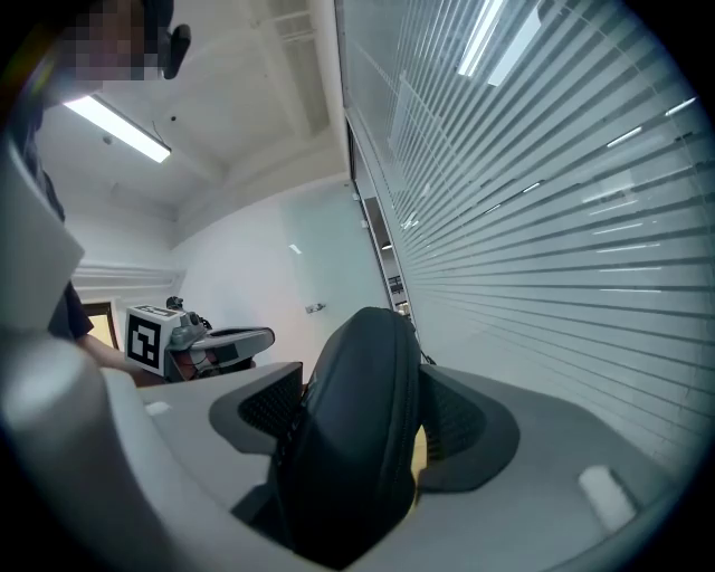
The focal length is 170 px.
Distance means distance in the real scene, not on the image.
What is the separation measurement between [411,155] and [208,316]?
3.01 metres

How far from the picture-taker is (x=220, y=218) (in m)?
2.08

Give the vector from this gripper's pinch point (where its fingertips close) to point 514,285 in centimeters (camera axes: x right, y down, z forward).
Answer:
(30.9, -4.6, 15.1)

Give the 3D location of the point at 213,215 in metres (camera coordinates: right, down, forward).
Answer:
(-2.313, -1.070, 2.089)

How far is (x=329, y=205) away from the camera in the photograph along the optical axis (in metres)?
1.93

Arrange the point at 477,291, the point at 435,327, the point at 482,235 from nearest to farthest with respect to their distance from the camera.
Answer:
the point at 482,235 < the point at 477,291 < the point at 435,327

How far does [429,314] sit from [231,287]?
7.900 feet

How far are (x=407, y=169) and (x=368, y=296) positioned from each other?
58.46 inches

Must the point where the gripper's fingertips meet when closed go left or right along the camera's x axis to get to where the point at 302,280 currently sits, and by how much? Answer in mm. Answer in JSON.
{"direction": "left", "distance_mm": 663}

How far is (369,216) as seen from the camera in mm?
1936

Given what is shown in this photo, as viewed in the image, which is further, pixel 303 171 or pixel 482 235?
pixel 303 171

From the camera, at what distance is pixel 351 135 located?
1226mm

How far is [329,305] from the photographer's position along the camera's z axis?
191.6cm

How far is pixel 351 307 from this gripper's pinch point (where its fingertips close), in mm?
1820

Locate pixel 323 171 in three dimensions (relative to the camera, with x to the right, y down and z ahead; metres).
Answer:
(-0.487, -1.522, 2.048)

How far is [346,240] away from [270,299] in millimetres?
1185

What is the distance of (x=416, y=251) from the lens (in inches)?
27.17

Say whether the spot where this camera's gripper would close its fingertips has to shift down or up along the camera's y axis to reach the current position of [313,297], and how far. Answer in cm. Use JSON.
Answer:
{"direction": "down", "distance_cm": 13.1}

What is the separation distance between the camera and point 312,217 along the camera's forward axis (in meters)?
1.94

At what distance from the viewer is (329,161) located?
6.755 feet

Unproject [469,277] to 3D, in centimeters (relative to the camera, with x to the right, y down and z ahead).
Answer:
(29.1, -1.1, 39.6)

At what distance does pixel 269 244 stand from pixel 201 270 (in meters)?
1.30

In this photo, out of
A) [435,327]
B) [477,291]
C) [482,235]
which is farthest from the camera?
[435,327]

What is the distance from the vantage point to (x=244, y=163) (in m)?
2.09

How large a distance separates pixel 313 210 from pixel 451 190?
6.157 ft

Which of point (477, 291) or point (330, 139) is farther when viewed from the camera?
point (330, 139)
